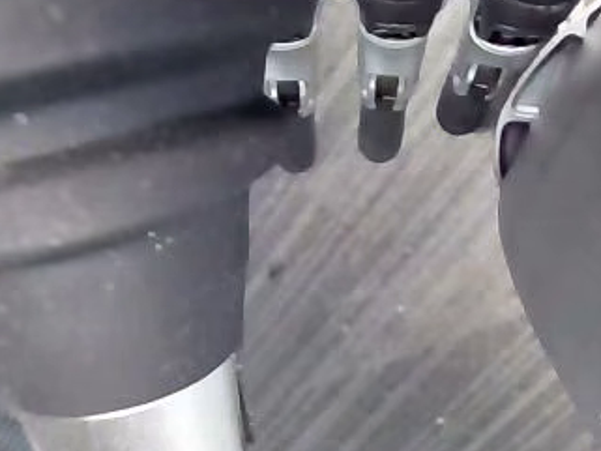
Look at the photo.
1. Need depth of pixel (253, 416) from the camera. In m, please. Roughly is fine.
about 0.72 m
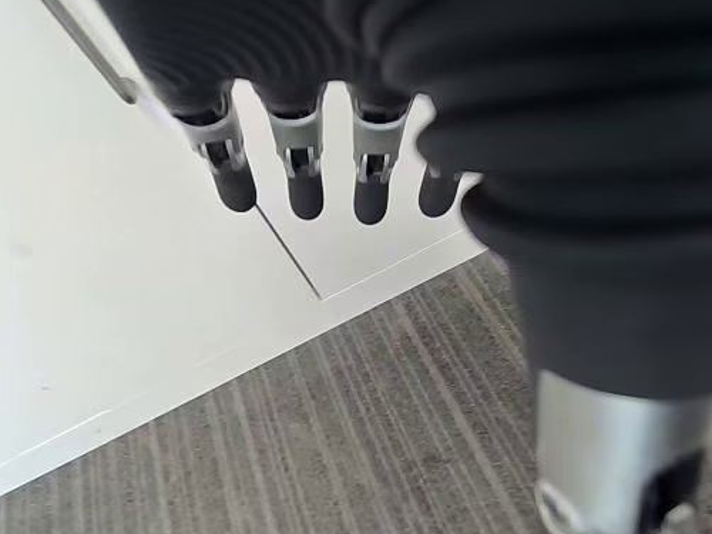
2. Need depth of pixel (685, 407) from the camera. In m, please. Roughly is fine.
about 0.07 m
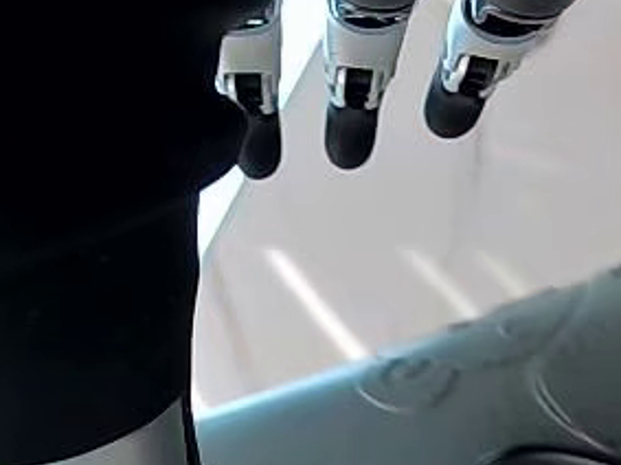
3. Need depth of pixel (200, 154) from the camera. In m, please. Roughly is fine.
about 0.06 m
